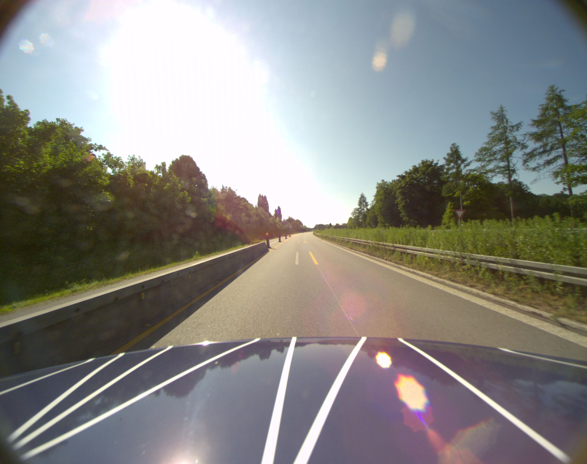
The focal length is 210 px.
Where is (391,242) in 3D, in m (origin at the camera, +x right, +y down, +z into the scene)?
(4.89, 0.44, 10.40)

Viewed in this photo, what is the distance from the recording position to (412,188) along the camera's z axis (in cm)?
3495

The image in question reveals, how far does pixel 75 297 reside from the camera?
6.18 metres

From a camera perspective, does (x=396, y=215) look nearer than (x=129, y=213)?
No

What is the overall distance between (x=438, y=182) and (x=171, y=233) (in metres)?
38.1

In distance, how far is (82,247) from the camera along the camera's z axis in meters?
11.5

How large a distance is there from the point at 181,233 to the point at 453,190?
121ft

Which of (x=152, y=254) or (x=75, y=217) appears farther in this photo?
(x=152, y=254)

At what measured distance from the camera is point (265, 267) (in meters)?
9.88

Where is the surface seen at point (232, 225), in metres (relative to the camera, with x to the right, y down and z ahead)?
(-10.37, -1.41, 34.43)

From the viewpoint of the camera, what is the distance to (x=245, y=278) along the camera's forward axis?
7.57 metres

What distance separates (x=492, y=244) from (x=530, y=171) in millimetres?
20240

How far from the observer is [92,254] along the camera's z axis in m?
11.4

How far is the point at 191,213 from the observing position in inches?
844

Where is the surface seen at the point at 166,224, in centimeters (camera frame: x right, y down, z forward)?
(-1146, -85, 1846)

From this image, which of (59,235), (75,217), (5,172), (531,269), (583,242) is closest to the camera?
(583,242)

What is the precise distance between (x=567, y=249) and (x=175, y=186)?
25563 millimetres

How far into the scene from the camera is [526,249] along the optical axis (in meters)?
4.78

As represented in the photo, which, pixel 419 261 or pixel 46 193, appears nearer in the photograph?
pixel 419 261

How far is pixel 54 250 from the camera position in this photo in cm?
893

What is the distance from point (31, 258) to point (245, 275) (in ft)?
31.5

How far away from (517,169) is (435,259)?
20.4 m

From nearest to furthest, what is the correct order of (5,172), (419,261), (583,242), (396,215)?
(583,242) → (419,261) → (5,172) → (396,215)
